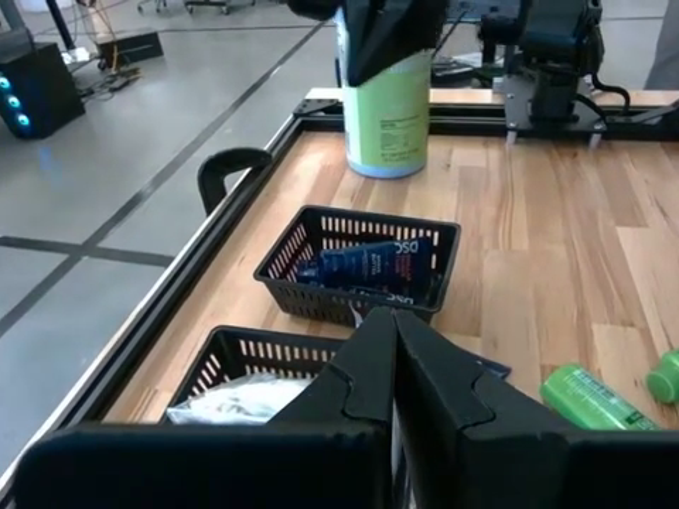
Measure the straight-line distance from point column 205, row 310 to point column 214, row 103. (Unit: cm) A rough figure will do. Approximately 325 cm
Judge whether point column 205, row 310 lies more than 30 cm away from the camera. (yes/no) Yes
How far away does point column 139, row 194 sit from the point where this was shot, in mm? Approximately 2427 mm
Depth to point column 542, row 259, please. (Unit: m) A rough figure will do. Approximately 0.44 m
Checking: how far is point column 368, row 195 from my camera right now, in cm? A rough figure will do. Approximately 56 cm
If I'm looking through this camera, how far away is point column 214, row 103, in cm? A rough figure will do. Approximately 336 cm
